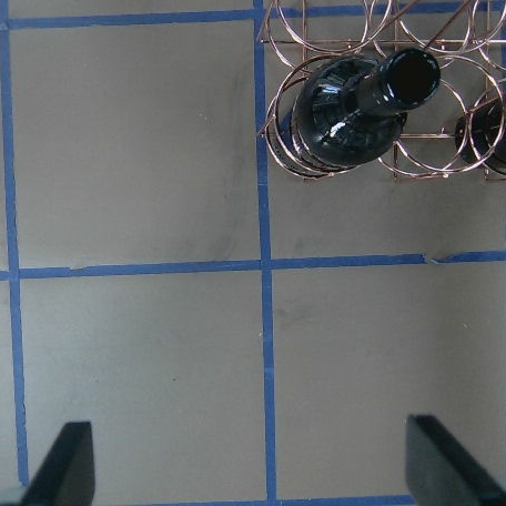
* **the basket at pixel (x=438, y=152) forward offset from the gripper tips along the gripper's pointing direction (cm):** 34
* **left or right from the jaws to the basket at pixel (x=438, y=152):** right
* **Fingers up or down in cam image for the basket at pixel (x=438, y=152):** up
